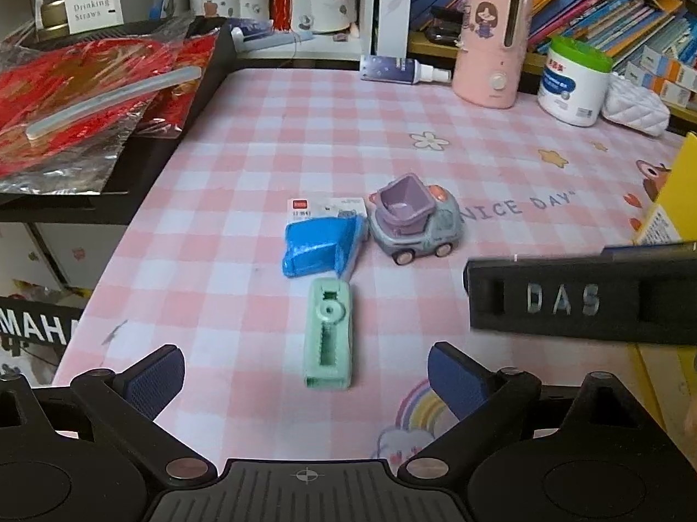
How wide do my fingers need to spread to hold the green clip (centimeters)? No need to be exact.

My estimate is 2 centimetres.

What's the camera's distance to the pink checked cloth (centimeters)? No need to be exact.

Its depth is about 26 centimetres.

